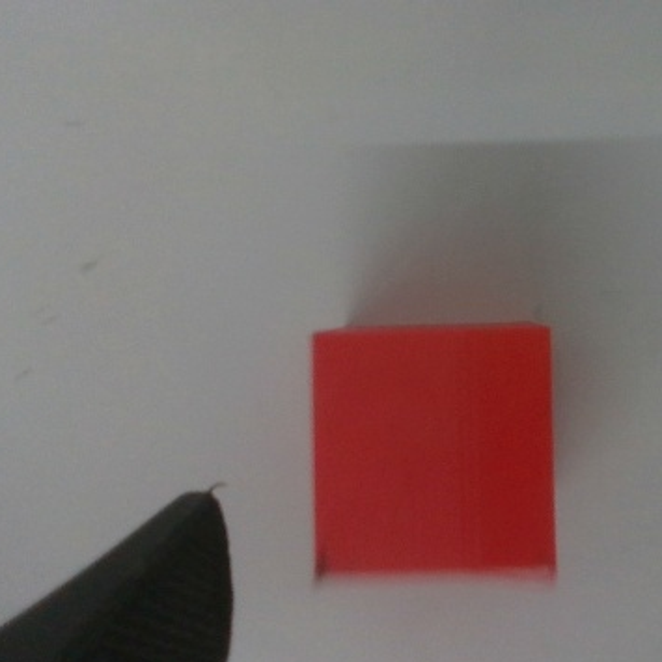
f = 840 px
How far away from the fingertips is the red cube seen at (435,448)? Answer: Around 6.1cm to the red cube seen at (435,448).
